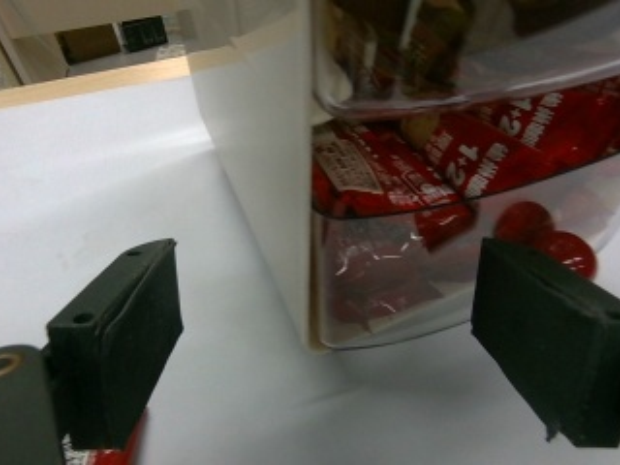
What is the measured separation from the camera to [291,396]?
14.5 centimetres

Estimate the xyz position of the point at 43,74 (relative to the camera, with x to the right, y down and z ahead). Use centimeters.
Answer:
(-98.2, -58.2, 150.4)

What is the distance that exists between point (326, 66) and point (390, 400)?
0.379ft

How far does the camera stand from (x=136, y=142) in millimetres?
252

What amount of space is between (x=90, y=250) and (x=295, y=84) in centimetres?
15.9

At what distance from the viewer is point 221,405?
0.468 feet

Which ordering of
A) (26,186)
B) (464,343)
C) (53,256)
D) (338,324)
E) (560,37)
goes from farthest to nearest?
(26,186) → (53,256) → (464,343) → (338,324) → (560,37)

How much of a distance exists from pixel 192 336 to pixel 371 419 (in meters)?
0.072

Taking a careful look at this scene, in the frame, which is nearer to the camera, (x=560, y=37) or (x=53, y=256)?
(x=560, y=37)

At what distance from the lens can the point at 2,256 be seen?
0.190m

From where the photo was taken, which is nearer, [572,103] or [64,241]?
[572,103]

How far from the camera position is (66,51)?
177.9cm

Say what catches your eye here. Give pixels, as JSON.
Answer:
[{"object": "round red knob", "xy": [562, 248]}, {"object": "clear bin", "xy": [448, 268]}]

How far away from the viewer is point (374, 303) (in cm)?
12.4

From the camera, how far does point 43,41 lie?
5.119ft

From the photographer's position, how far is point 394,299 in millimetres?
127

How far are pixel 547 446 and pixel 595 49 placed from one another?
4.57 inches

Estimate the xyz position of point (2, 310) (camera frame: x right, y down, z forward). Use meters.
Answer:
(-0.128, 0.033, 0.170)
